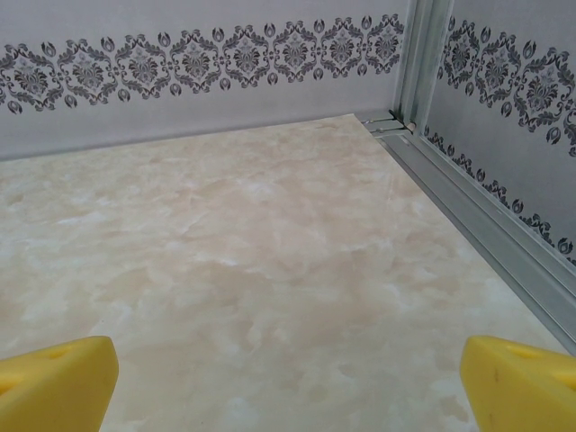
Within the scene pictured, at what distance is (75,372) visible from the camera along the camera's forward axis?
3.02 inches

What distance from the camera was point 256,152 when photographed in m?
0.368

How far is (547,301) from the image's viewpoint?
0.235 meters

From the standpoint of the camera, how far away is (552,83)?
0.280 metres

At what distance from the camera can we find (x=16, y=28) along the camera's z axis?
32.4cm

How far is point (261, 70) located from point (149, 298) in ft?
0.920

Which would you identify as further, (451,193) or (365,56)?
(365,56)

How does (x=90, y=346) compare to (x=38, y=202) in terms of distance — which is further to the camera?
(x=38, y=202)

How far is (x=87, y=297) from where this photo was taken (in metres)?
0.229

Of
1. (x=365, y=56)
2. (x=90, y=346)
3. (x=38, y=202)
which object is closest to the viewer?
(x=90, y=346)

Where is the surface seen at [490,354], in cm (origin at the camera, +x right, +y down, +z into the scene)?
(4.7, 3.1, 8.1)

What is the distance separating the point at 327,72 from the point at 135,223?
27.6 centimetres

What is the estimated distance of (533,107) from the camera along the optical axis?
0.298 m

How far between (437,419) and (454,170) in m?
0.257

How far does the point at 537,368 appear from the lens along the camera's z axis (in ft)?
0.233

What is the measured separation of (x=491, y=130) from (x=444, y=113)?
7.4 centimetres

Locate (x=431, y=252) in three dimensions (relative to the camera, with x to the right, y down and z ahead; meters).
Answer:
(0.105, 0.024, 0.260)
